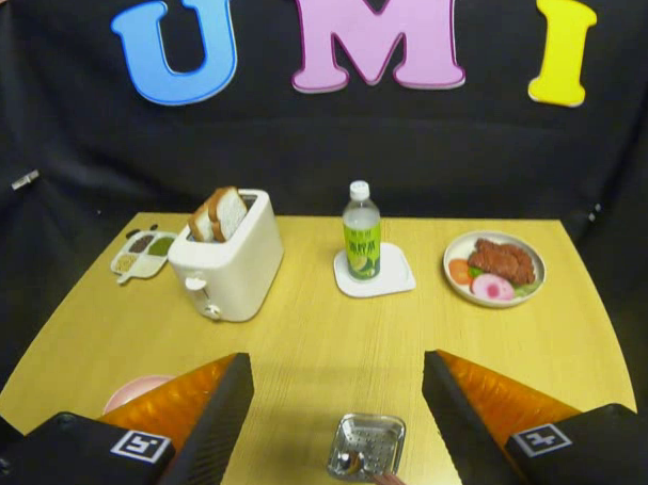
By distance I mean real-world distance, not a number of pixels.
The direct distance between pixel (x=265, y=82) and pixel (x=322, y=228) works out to 16 in.
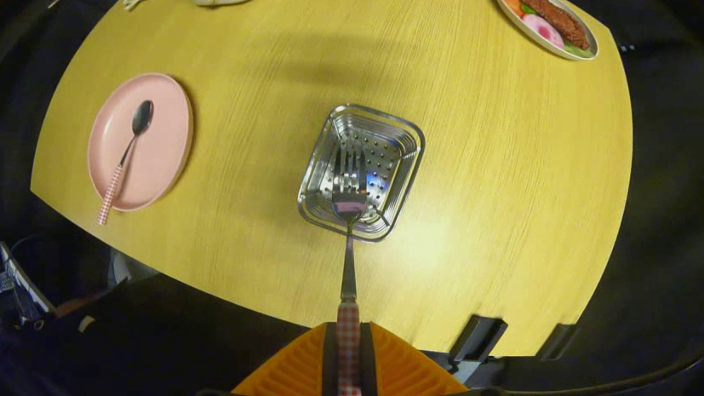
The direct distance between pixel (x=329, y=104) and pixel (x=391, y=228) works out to 7 in.
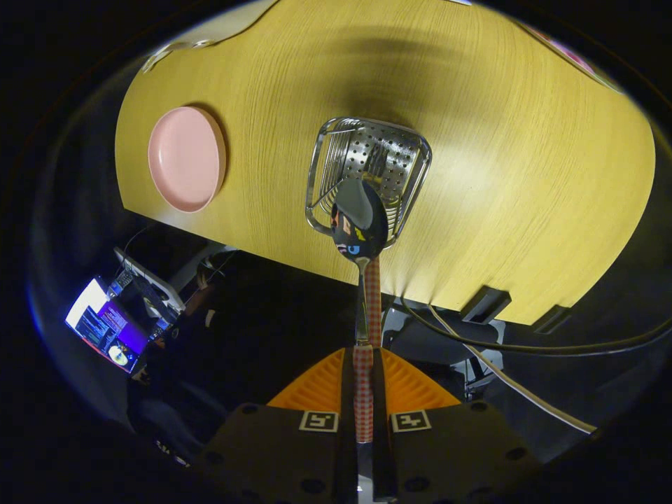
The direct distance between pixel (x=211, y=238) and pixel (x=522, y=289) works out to 22 in.
